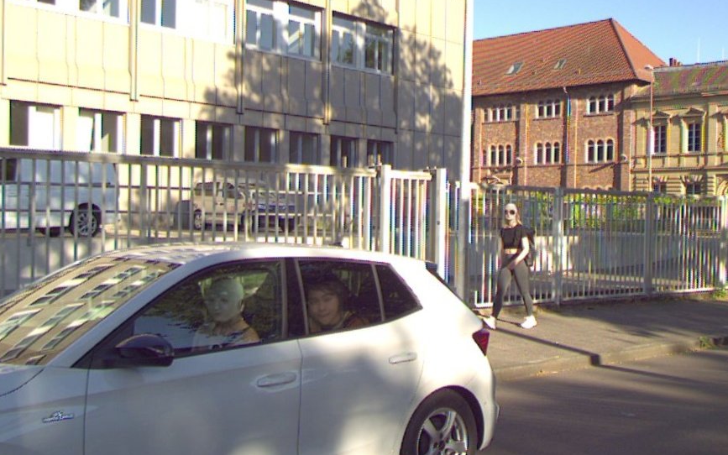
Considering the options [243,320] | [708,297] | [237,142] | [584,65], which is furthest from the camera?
[584,65]

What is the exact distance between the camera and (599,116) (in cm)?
6327

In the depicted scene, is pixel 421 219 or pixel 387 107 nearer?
pixel 421 219

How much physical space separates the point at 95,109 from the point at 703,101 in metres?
44.0

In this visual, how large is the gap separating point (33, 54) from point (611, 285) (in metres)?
19.7

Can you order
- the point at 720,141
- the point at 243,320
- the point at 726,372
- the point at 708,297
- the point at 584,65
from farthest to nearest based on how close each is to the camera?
the point at 584,65 → the point at 720,141 → the point at 708,297 → the point at 726,372 → the point at 243,320

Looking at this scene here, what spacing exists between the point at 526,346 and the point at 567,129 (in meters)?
57.7

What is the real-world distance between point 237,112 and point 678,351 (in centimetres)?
2476

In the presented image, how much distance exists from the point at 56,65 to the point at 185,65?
16.9ft

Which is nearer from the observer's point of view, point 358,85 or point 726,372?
point 726,372

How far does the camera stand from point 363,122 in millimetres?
37780

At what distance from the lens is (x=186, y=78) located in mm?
31130

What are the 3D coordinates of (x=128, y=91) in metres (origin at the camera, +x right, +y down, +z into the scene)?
(-8.30, -4.59, 29.25)

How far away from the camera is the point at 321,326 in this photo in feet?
16.0

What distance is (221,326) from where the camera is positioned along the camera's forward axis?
4148 mm

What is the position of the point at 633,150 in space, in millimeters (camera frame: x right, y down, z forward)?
(19783, -5417, 61361)

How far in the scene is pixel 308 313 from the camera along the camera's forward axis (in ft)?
14.0

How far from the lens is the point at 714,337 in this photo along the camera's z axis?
1121 centimetres

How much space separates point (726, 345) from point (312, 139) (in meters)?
26.9

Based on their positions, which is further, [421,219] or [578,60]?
[578,60]

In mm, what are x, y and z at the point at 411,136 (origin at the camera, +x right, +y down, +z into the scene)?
(2292, -4232, 40259)

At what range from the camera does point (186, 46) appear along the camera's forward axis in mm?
31081

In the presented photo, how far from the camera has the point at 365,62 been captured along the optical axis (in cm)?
4501
